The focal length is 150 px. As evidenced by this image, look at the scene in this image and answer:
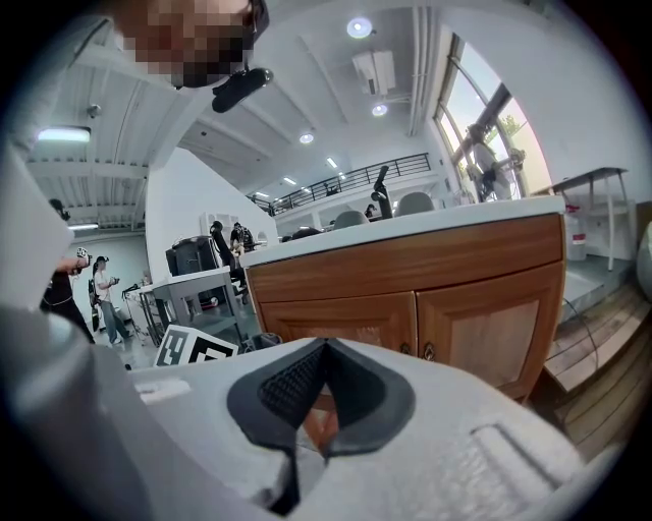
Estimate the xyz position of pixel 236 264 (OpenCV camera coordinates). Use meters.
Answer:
(-1.183, 0.035, 1.833)

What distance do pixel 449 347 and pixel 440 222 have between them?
0.186 m

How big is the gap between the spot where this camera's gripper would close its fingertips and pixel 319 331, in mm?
165

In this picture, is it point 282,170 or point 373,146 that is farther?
point 282,170

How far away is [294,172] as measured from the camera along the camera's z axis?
580.3 centimetres

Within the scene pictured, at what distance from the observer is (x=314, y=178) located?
241.14 inches

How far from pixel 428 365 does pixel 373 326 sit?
16.5 cm

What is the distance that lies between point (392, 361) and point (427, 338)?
17.1 centimetres

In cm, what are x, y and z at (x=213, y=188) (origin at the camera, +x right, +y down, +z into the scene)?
(-292.5, -185.8, 319.1)

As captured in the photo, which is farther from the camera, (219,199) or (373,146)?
(373,146)

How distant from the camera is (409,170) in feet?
16.547

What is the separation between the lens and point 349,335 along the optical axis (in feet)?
0.781

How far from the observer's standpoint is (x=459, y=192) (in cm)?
360.5

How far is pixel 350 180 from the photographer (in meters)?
5.821

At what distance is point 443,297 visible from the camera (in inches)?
6.93

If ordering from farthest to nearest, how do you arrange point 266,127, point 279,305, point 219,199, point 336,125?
point 336,125 → point 266,127 → point 219,199 → point 279,305

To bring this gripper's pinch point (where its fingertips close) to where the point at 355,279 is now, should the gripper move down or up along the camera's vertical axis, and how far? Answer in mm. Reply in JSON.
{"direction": "up", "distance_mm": 27}

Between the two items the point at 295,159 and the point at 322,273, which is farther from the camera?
the point at 295,159

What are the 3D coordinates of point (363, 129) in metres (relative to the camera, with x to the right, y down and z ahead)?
(1.296, -4.875, 4.604)

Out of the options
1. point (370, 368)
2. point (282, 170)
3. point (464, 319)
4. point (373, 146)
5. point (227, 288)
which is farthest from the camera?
point (282, 170)

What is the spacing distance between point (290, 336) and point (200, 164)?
4.790 metres

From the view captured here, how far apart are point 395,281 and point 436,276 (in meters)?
0.055

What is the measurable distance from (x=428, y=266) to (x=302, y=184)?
7098mm

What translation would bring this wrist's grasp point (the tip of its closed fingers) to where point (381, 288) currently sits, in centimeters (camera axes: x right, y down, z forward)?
(8.1, -1.5, 9.9)

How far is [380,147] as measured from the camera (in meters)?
5.001

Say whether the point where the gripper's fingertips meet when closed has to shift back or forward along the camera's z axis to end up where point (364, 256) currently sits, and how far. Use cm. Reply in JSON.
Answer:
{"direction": "forward", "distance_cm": 10.2}

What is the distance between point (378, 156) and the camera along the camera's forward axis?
203.73 inches
